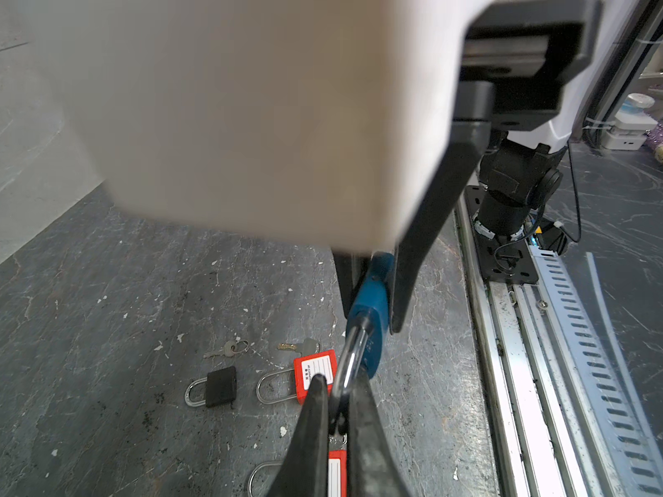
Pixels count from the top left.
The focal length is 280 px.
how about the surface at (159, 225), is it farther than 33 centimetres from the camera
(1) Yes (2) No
1
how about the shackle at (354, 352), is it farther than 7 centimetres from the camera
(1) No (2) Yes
2
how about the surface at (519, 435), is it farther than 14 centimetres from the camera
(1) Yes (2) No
1
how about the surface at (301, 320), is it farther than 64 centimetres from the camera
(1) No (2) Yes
1
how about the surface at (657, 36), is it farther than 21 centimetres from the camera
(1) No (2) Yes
2
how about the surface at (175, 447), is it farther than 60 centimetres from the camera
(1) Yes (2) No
2
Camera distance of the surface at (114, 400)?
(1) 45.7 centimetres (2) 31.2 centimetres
2
